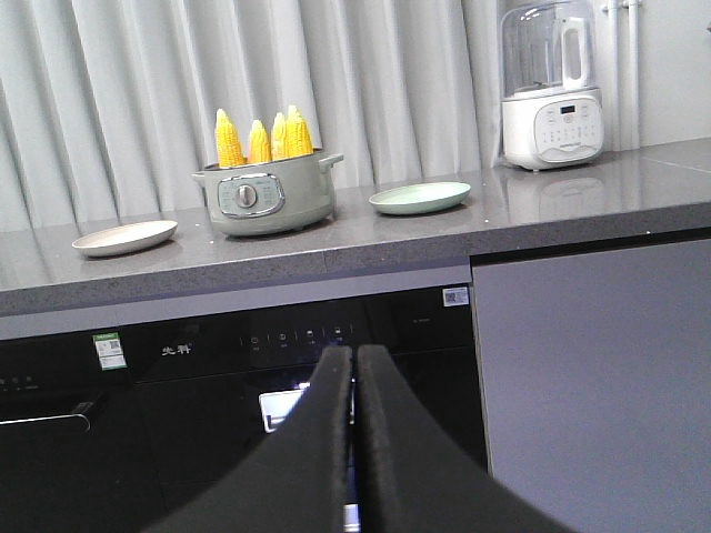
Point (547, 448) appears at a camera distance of 3.1 feet.
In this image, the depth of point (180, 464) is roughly 3.3 feet.
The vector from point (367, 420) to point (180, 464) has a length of 3.4 feet.
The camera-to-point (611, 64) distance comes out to 4.5 feet.
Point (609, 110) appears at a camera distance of 4.6 feet.
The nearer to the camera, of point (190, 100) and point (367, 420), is point (367, 420).
